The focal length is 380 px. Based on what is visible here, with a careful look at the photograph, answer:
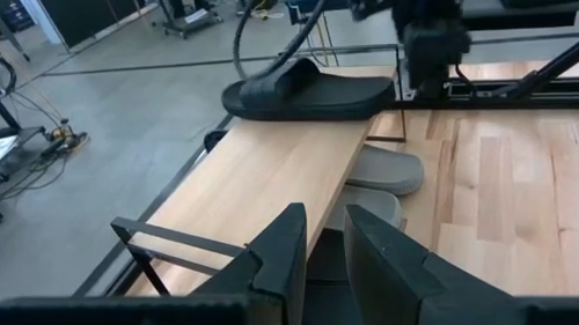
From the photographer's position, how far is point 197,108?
3082 mm

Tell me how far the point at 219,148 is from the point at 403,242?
44.4 centimetres

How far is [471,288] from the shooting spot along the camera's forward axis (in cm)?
6.0

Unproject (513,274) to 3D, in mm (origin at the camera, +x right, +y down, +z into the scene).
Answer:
(256, 128, 426)

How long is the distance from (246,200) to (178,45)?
4524 mm

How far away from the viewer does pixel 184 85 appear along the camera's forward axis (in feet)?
11.539

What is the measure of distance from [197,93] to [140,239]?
3080mm

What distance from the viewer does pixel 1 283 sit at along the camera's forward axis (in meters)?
2.030

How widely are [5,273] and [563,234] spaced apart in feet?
8.466

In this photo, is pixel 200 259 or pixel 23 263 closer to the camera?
pixel 200 259

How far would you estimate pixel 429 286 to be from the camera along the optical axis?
2.40 inches

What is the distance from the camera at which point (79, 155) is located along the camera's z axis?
2.973m

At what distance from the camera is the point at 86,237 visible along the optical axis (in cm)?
216.5

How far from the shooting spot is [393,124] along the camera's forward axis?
702mm

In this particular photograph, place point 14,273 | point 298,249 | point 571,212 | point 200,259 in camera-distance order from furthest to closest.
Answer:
point 14,273 > point 571,212 > point 200,259 > point 298,249

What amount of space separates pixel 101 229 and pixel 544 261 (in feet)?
7.410

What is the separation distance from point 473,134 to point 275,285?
647mm

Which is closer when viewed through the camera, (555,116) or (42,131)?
(555,116)

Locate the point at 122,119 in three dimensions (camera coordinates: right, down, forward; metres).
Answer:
(-1.475, -0.379, 3.286)

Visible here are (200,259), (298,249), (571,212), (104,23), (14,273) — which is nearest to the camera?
(298,249)

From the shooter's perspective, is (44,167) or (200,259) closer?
(200,259)

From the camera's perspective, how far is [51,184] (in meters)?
2.728

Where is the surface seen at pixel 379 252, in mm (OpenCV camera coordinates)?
(18, 18, 74)
